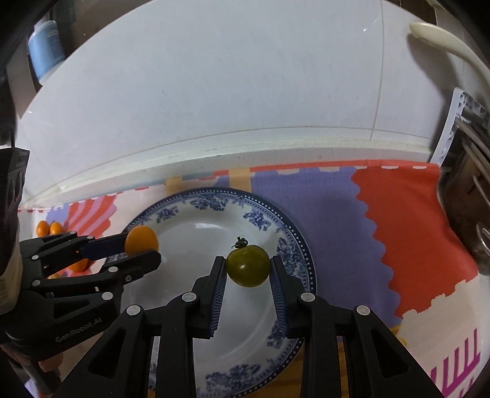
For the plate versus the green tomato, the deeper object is the plate.
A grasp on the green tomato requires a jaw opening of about 0.026 m.
